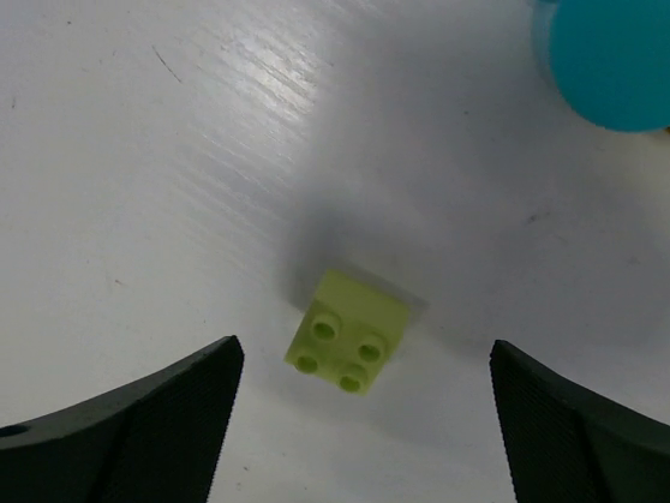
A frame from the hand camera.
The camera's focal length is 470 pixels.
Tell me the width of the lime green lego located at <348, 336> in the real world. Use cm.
3.1 centimeters

